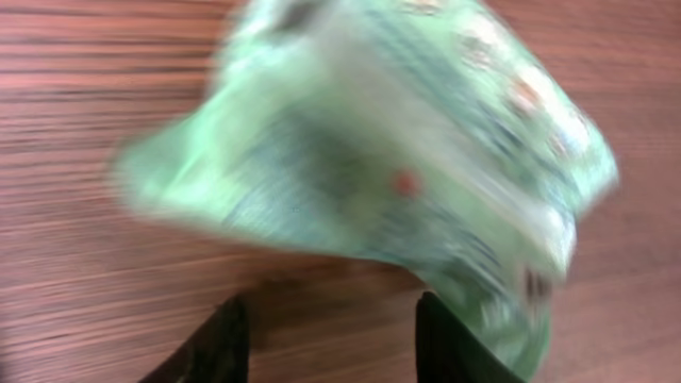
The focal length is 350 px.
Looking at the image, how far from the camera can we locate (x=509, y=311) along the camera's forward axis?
12.7cm

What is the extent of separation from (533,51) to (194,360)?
5.12 inches

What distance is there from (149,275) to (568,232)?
0.146 metres

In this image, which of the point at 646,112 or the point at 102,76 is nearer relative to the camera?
the point at 102,76

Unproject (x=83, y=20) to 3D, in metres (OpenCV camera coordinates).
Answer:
(-0.057, -0.038, 0.076)

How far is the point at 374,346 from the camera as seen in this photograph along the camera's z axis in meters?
0.119

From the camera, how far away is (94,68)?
0.078 m

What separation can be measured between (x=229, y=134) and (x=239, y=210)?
2.0cm

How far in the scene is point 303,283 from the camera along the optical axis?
0.106 meters

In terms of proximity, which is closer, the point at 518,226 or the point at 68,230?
the point at 68,230

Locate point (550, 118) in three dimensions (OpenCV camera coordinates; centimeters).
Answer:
(7.2, -2.5, 11.8)

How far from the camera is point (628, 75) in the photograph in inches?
5.10

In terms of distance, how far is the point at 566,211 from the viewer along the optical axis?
0.130 metres

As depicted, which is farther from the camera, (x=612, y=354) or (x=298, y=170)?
(x=612, y=354)

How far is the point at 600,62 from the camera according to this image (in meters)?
0.124

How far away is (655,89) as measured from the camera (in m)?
0.135

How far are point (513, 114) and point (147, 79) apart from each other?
107mm
